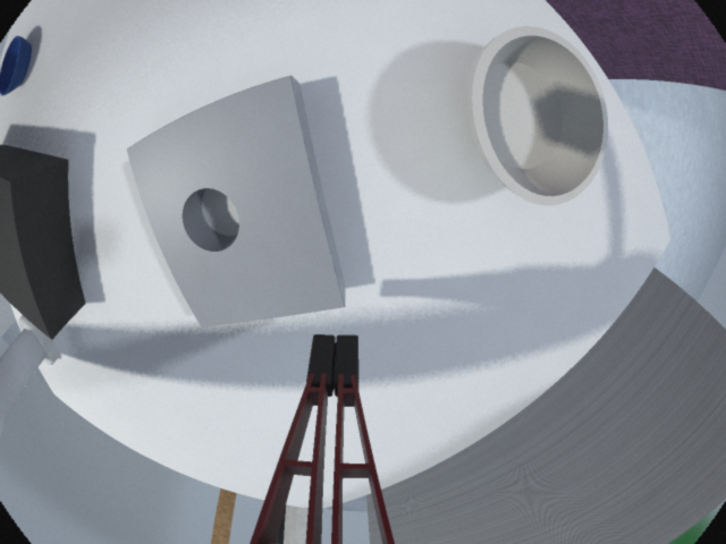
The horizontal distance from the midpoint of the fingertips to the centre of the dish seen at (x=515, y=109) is 15 cm.
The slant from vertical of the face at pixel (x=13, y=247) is 90°.
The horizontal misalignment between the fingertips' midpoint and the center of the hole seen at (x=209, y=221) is 8 cm.
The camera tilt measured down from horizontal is 60°.
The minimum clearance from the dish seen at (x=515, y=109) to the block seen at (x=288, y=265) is 7 cm.
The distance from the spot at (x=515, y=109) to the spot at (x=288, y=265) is 14 cm.
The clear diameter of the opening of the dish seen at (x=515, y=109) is 8 cm.
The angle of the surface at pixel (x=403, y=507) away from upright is 0°.
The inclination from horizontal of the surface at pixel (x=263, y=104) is 0°.
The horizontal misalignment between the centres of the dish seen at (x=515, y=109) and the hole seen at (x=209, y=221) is 16 cm.
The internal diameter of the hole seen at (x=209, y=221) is 3 cm.
